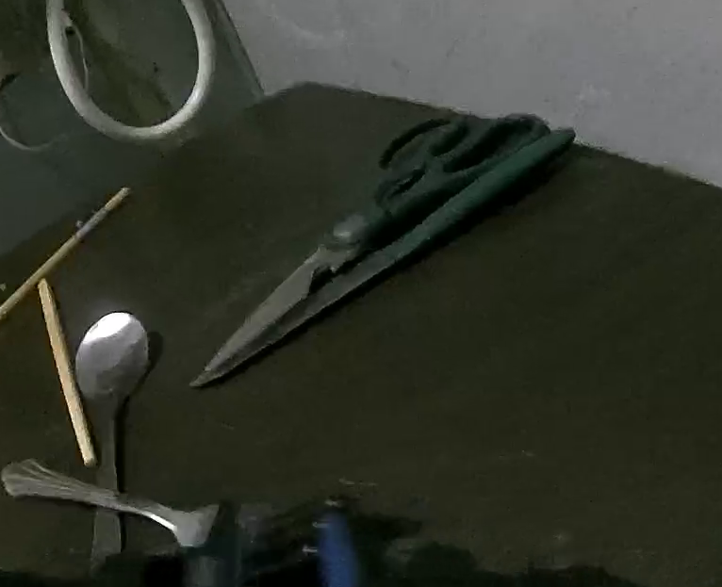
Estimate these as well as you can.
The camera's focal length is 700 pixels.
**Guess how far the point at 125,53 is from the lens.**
31.8 inches

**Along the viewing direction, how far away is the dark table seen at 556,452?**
6.8 inches

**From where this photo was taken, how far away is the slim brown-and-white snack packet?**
not in the image

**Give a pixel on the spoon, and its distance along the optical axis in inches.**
111,354, 11.3 inches

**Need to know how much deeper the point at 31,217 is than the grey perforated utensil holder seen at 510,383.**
not visible

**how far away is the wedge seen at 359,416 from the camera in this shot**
not visible

